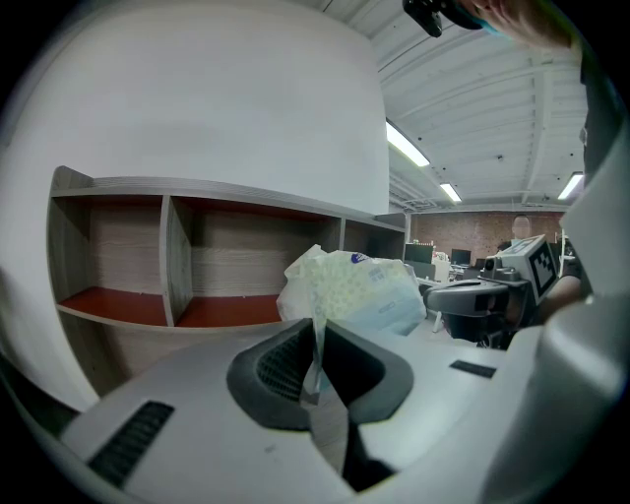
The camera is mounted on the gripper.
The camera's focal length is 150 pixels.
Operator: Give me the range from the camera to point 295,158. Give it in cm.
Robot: 36.9 centimeters.
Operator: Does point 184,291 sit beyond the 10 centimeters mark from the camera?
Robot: Yes.
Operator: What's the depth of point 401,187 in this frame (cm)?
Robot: 346.5 centimeters.
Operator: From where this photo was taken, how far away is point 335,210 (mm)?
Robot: 413 millimeters.
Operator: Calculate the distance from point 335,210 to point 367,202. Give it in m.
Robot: 0.175 meters.
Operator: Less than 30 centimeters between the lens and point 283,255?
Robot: No.
